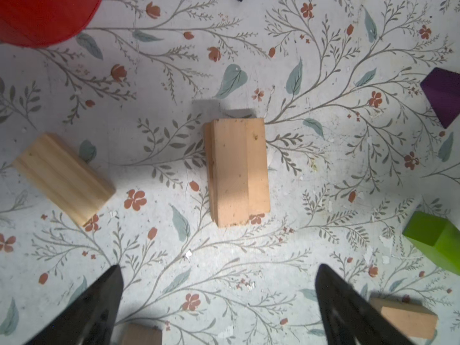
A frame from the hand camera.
If the green block at (434, 235) and the pale wood block at (51, 165) swapped places, on which side of the green block at (434, 235) would the pale wood block at (51, 165) then be in the image, left or right? Format: JSON -> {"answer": "right"}
If you cut out the pale wood block at (51, 165) and the green block at (434, 235) and pasted them in a row reversing their left-to-right order, which would be leftmost, the green block at (434, 235) or the pale wood block at (51, 165)? Format: JSON -> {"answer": "the green block"}
